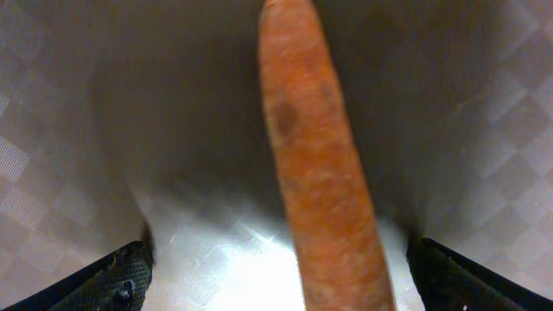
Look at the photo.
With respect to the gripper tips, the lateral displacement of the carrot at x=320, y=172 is 1.1 cm right.
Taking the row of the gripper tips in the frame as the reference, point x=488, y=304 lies below it.
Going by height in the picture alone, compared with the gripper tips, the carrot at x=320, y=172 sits higher.
